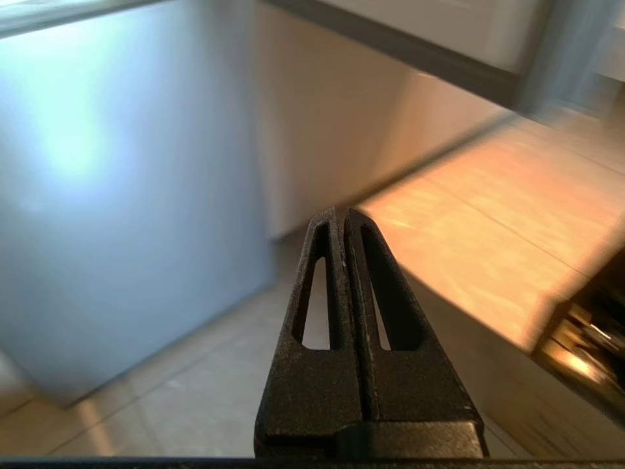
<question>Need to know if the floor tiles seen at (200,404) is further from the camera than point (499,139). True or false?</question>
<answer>false</answer>
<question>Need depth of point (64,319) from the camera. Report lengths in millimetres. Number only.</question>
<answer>818</answer>
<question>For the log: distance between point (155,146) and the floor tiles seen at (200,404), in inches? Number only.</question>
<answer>23.8</answer>
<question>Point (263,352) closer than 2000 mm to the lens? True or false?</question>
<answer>true</answer>
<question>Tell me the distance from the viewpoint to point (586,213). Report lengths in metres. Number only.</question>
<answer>1.357</answer>
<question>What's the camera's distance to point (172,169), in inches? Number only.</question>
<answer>31.4</answer>
